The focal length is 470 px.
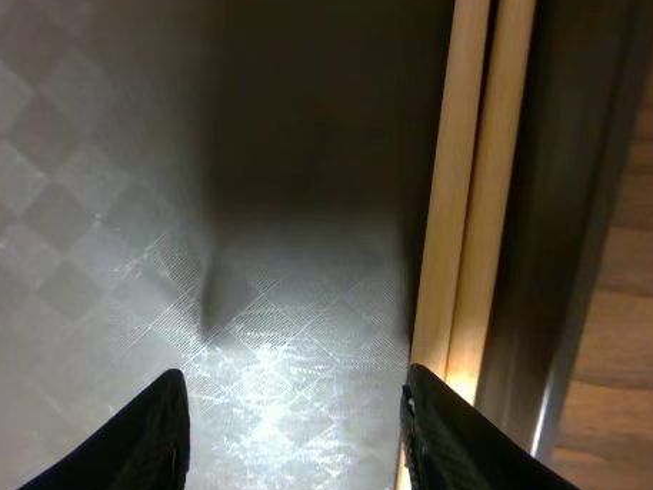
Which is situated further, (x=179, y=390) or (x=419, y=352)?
(x=419, y=352)

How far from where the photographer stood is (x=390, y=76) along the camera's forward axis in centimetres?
9.0

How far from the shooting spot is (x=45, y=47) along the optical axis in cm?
8.5

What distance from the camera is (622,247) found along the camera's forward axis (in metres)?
0.11

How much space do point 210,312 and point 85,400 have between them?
43mm

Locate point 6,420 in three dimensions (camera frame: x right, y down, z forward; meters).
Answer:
(-0.084, 0.047, 0.115)

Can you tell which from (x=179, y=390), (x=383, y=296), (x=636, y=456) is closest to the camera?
(x=179, y=390)

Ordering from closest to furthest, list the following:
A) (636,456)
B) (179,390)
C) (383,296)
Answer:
(179,390), (383,296), (636,456)

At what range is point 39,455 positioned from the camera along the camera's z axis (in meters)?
0.12

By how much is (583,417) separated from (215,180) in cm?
10.8

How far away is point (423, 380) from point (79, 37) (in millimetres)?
92

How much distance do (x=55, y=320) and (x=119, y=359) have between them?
0.02 meters

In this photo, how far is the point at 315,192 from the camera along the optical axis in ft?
0.32

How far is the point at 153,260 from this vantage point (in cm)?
10.1

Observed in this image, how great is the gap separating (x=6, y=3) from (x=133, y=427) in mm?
82

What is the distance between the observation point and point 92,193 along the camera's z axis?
96mm

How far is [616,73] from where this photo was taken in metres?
0.09

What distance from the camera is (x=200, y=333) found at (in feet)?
0.35

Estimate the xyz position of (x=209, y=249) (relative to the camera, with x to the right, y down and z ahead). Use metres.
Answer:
(-0.026, 0.001, 0.101)

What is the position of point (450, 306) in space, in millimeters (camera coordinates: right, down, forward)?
(26, 13, 101)

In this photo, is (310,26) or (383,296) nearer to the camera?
(310,26)

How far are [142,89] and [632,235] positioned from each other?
4.26 inches

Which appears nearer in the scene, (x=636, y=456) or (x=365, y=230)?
(x=365, y=230)
